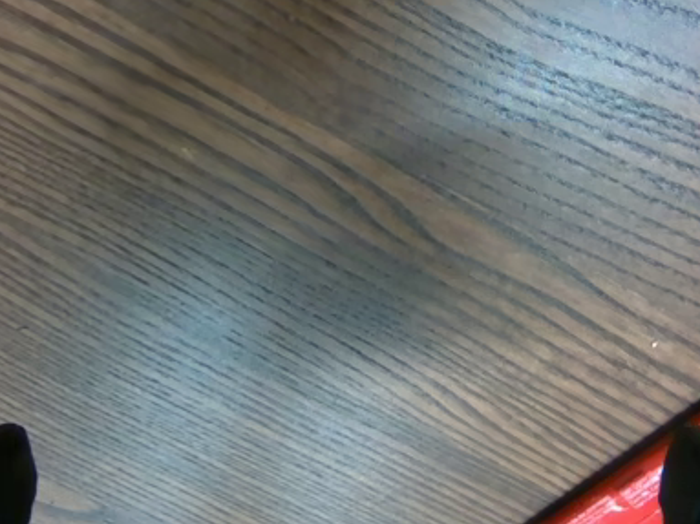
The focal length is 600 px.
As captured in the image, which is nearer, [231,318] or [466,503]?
[231,318]

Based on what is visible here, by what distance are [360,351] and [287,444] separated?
44 mm

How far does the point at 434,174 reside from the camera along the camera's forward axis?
0.165 metres

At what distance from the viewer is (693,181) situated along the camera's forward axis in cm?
16.1

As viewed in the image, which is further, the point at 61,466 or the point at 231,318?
the point at 61,466

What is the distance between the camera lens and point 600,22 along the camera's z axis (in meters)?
0.148

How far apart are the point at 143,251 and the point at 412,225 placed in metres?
0.081

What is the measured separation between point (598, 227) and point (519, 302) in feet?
0.101

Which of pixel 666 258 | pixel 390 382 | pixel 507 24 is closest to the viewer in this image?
pixel 507 24

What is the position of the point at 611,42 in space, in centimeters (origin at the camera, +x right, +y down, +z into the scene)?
(6.6, -5.6, 15.0)

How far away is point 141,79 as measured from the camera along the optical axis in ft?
0.524

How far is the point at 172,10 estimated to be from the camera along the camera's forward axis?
153 millimetres

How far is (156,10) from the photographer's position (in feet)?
0.502

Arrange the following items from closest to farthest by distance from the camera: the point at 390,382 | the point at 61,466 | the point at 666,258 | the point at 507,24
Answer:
the point at 507,24 < the point at 666,258 < the point at 390,382 < the point at 61,466

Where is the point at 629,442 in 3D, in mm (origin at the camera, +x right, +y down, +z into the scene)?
(90, 58, 193)

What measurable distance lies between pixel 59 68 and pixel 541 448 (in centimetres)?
18.6

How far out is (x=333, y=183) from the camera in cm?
16.7

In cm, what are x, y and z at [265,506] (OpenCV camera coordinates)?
(-3.0, 8.7, 21.3)

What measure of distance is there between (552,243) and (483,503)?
3.77 inches

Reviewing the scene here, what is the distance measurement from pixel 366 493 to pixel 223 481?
0.050 m

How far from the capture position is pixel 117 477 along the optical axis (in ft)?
0.696

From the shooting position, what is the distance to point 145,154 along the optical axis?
167 mm
